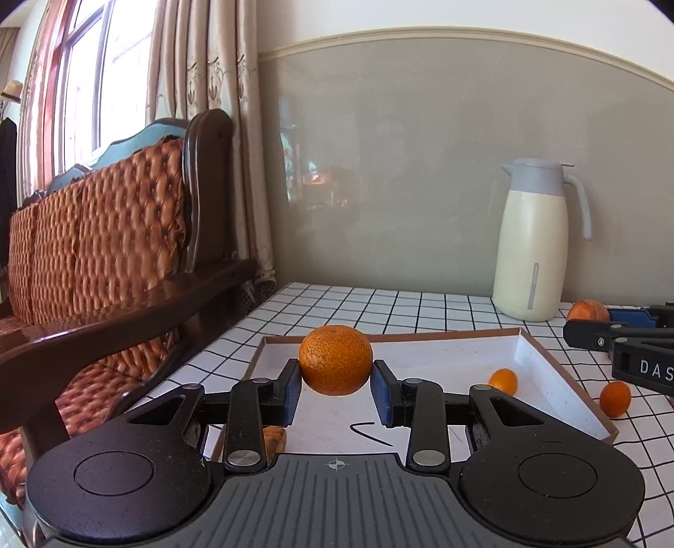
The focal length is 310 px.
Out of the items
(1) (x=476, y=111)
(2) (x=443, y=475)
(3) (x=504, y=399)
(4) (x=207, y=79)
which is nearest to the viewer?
(2) (x=443, y=475)

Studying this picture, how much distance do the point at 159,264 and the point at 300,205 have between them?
333mm

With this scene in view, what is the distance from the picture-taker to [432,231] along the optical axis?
620 mm

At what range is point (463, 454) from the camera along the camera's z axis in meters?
0.23

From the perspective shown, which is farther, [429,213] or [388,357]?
[429,213]

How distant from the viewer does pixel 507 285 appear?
48.3 centimetres

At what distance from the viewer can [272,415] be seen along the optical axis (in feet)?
0.32

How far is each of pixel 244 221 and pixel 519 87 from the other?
67.1 centimetres

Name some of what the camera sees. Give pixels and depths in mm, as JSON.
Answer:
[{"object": "speckled orange mandarin", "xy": [335, 358], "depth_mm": 137}, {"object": "white cardboard tray", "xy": [543, 371], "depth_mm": 302}, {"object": "kumquat", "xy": [503, 380], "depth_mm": 294}]

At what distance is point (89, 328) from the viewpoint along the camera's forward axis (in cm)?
29.4

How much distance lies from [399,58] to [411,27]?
88 millimetres

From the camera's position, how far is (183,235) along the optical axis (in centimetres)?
56.4

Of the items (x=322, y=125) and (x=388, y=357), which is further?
(x=322, y=125)

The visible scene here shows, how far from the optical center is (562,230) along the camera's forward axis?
42.0 centimetres

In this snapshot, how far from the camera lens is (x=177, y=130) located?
589mm

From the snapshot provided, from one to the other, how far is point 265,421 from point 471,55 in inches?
27.87

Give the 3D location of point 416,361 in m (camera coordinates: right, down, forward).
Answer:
(0.099, 0.087, 0.375)

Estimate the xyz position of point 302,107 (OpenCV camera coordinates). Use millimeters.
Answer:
(-77, -407, 615)
